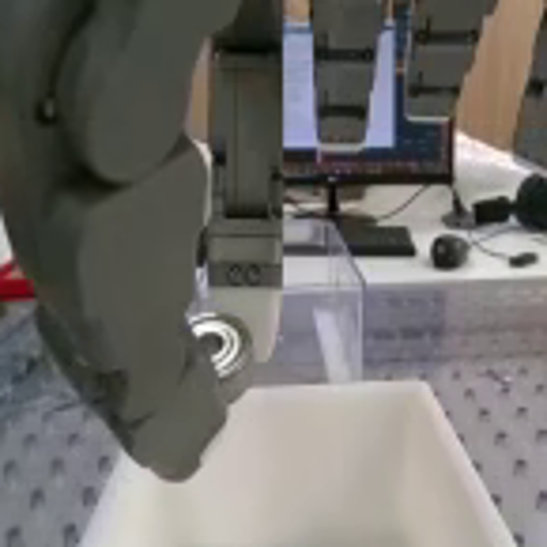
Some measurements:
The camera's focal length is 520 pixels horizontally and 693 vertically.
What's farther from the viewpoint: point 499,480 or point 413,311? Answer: Point 413,311.
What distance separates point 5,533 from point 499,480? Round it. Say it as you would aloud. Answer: Twenty-three centimetres.
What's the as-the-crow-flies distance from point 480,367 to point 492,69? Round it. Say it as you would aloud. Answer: Two hundred fifty-eight centimetres.
